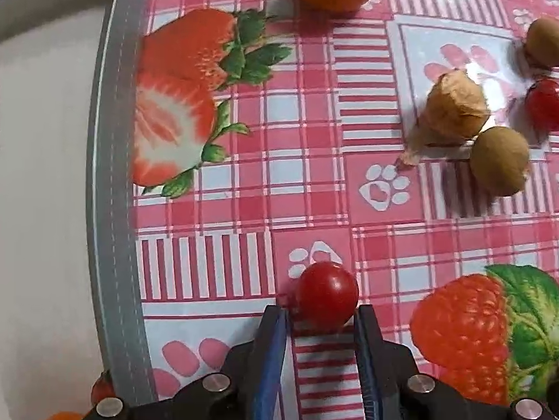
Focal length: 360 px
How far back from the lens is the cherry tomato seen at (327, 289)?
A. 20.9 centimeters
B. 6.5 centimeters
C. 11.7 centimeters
C.

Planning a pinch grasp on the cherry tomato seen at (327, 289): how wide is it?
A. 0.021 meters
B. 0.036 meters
A.

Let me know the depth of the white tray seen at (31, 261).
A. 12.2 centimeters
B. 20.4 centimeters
A.

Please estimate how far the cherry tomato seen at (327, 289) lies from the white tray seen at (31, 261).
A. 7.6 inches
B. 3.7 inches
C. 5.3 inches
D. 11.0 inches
C.

